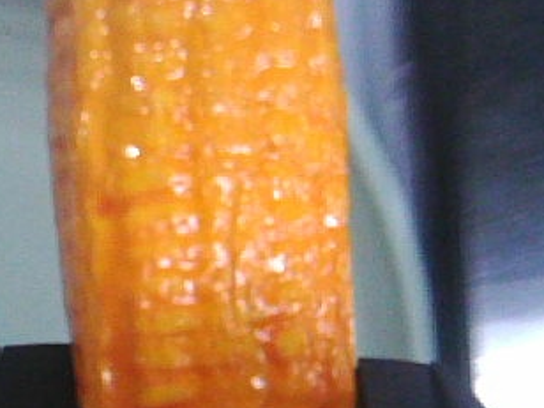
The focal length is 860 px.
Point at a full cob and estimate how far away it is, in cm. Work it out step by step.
Pixel: (209, 244)
Edge pixels: (63, 267), (351, 257)
Span in pixels = √((351 - 63)² + (267 - 257)²) = 288 px
Real span ≈ 3.3 cm
Distance = focal length × real span / span in pixels = 860 × 3.3 / 288 = 9.9 cm
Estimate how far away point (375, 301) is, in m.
0.179
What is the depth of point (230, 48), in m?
0.092
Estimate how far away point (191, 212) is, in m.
0.090
